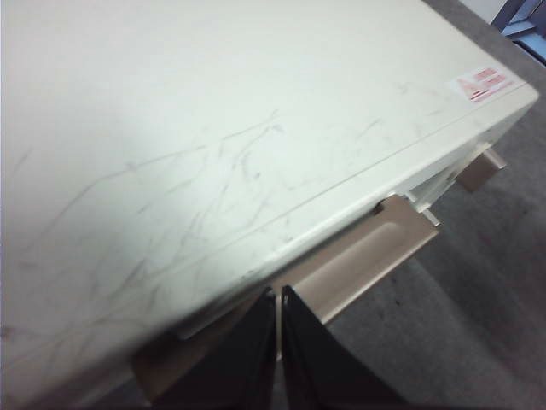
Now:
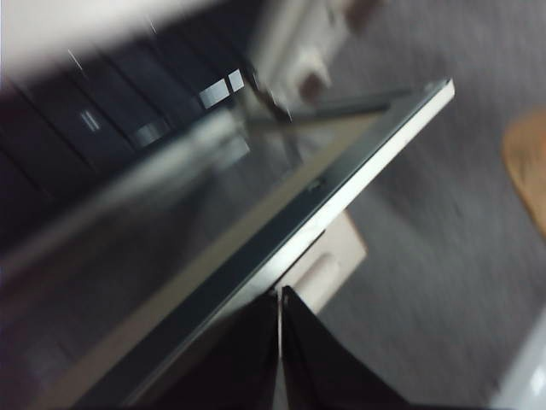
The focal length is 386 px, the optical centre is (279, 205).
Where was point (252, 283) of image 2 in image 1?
moved
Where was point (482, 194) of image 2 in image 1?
out of view
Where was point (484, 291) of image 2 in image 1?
out of view
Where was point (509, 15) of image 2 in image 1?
out of view
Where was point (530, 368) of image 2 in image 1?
out of view
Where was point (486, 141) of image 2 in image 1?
out of view
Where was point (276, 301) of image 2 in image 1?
on the gripper
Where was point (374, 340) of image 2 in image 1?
out of view
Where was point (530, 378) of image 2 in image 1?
out of view
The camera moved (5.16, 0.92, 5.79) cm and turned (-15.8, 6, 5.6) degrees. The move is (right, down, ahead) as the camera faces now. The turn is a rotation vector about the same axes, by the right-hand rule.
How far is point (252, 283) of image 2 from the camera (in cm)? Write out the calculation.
Match in image 1: it moved, so can't triangulate
Depth by eye ≈ 10.7 cm
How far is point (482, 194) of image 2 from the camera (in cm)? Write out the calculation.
Match in image 1: out of view, so can't triangulate
Depth by eye ≈ 38.7 cm
